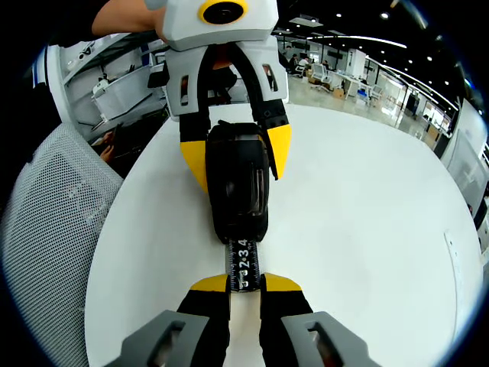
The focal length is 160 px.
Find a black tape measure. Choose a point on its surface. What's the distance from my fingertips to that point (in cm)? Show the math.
Where the fingertips would meet: at (251, 268), depth ≈ 12.5 cm
Black tape measure: at (243, 267), depth ≈ 11.8 cm
Ahead = object depth - fingertip depth = 11.8 - 12.5 = -0.7 cm
Right of the fingertips ≈ -0.7 cm
Down from the fingertips ≈ -0.5 cm
Total distance = √(ahead² + right² + down²) = √((-0.7)² + (-0.7)² + (-0.5)²) = 1.1 cm
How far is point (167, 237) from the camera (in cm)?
14.9
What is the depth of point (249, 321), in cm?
10.0
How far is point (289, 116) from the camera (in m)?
0.338
